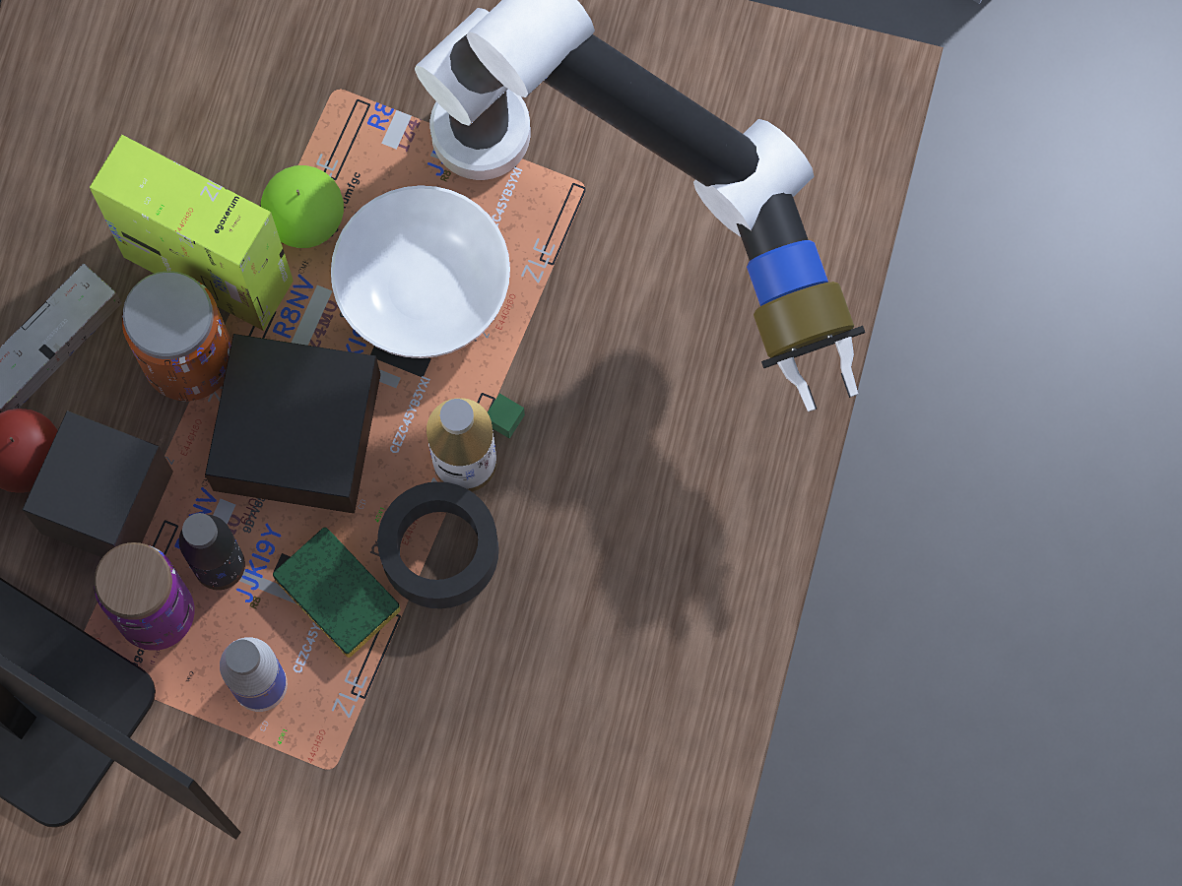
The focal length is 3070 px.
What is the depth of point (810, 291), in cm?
272.0
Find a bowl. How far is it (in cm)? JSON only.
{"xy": [420, 272], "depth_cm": 297.1}
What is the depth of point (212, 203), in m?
2.775
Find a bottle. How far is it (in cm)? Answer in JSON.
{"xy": [212, 551], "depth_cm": 278.0}
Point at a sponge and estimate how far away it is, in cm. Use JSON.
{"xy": [337, 592], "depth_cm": 287.0}
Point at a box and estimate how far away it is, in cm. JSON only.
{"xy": [293, 423], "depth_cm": 287.0}
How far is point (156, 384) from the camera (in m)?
2.908
